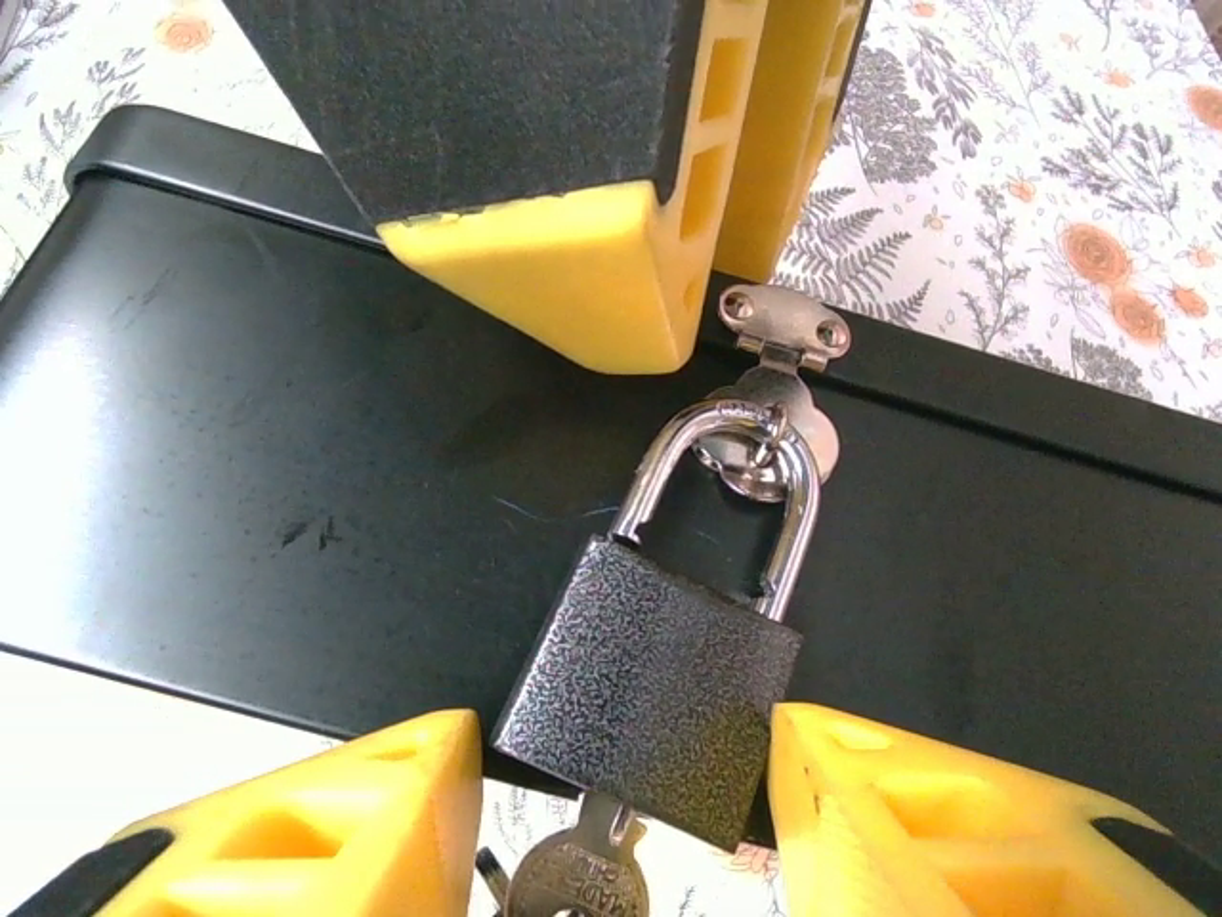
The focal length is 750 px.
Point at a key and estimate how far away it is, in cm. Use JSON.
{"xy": [583, 870], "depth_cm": 9.1}
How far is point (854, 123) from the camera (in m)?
0.41
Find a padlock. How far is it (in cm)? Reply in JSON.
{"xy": [652, 682], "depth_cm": 9.3}
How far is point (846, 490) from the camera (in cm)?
12.4
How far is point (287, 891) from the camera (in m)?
0.06
